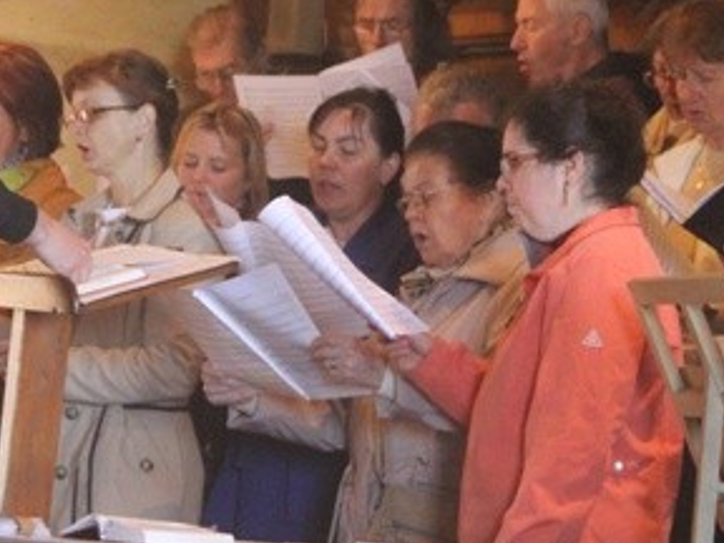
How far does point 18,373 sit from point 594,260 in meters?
0.98

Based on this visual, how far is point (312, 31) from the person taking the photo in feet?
29.9

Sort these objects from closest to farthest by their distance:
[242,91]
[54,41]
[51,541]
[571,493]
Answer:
[51,541] < [571,493] < [242,91] < [54,41]

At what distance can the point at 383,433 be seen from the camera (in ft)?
18.1

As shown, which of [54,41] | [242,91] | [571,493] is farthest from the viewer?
[54,41]

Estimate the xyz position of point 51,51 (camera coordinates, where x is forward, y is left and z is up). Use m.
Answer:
(9.31, 0.98, 0.69)

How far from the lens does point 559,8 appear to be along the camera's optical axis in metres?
7.07

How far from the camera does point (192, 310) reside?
5344mm

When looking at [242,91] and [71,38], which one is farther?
[71,38]

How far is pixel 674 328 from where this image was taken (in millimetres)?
4877

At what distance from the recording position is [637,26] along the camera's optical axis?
8.09m

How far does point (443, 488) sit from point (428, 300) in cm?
44

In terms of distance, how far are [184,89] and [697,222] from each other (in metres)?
4.24

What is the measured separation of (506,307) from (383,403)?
318mm

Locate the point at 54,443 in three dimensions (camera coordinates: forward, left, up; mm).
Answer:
(4964, 515, -288)

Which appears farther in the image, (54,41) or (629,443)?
(54,41)

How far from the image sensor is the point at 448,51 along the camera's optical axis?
783 cm

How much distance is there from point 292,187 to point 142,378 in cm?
130

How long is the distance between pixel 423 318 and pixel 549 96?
80 cm

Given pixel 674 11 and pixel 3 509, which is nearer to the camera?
pixel 3 509

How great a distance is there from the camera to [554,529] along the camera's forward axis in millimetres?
4738

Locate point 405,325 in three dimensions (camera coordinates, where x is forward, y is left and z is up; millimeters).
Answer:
(5135, -77, -94)

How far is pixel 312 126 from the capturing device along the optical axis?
6.38 metres
